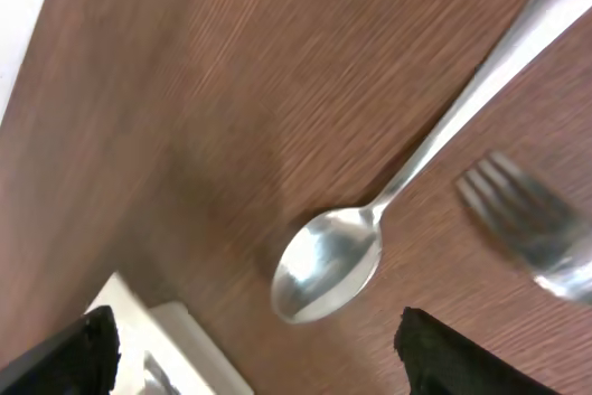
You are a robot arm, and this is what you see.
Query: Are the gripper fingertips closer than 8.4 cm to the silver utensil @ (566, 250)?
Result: no
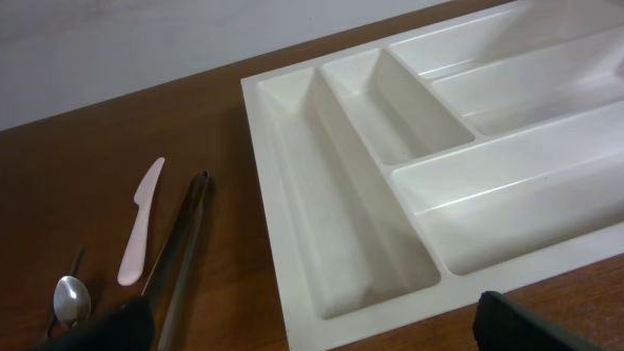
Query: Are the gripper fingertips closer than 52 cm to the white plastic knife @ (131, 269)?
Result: yes
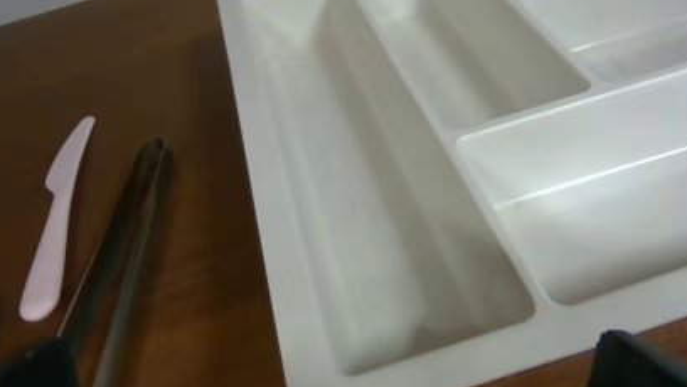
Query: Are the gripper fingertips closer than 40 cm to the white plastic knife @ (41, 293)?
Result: yes
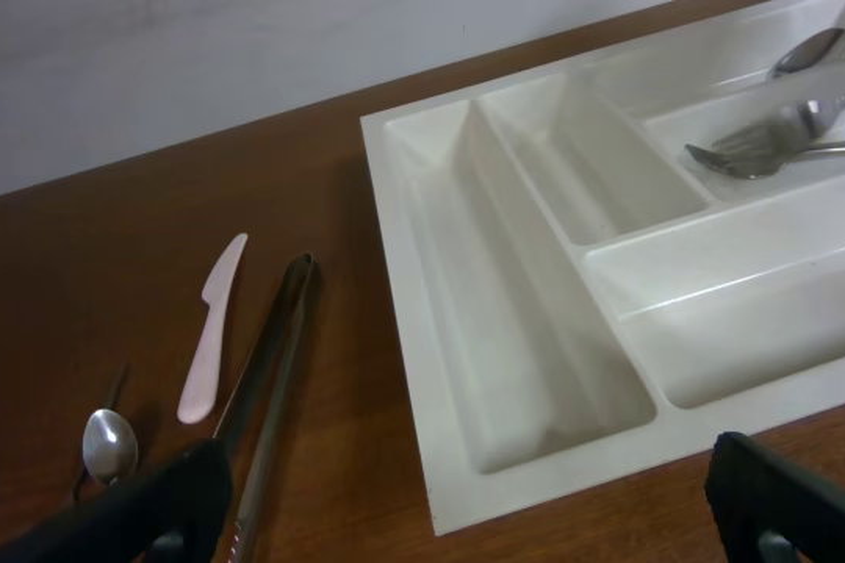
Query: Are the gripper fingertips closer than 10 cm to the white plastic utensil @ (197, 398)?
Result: no
